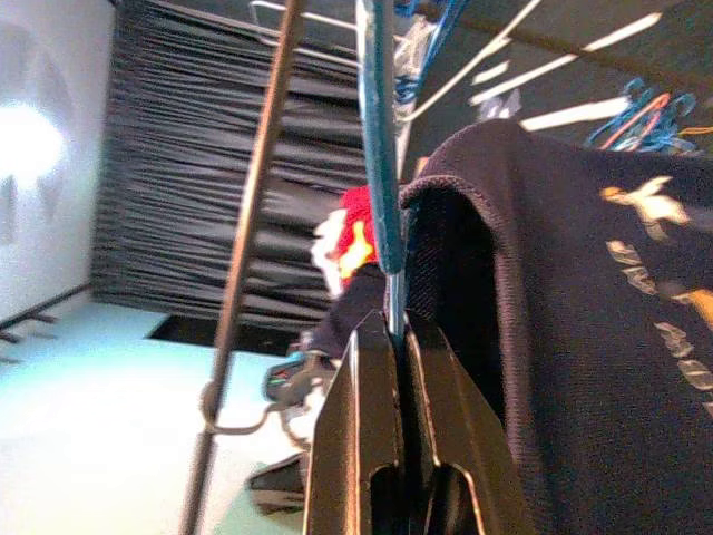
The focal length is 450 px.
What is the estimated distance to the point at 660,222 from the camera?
0.19 m

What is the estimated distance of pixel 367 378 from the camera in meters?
0.08

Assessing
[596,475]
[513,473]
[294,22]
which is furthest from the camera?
[294,22]

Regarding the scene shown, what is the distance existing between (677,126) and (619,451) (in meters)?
1.22

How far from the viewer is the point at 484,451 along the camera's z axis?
0.07 metres

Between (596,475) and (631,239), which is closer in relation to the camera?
(596,475)

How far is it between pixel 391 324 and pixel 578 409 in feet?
0.18

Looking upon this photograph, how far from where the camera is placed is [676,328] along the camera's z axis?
0.504 feet

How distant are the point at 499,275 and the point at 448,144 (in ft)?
0.15

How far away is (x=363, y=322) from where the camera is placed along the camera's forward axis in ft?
0.30

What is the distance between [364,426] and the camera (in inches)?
2.73

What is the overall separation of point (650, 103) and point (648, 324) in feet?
4.12

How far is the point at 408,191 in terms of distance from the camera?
0.11 metres

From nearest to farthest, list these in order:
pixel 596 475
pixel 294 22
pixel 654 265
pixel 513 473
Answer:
1. pixel 513 473
2. pixel 596 475
3. pixel 654 265
4. pixel 294 22

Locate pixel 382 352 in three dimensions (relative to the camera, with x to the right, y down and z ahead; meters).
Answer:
(0.005, 0.016, 0.083)

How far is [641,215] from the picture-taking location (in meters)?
0.20

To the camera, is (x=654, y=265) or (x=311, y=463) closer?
(x=311, y=463)

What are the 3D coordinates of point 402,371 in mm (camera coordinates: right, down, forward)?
(9, 21, 89)

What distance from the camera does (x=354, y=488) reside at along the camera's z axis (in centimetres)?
6.2

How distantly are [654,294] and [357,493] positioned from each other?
15.3cm

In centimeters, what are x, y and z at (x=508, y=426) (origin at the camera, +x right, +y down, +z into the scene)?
(3.2, 3.4, 9.5)
